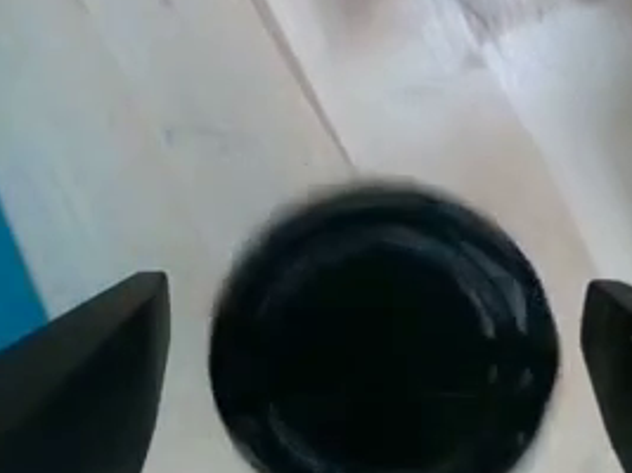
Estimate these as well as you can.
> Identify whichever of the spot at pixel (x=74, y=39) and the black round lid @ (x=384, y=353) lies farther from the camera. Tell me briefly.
The spot at pixel (x=74, y=39) is the farther one.
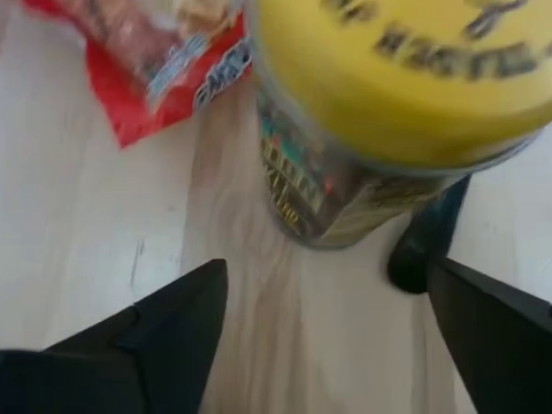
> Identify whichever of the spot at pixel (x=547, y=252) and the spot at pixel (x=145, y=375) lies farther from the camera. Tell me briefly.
The spot at pixel (x=547, y=252) is the farther one.
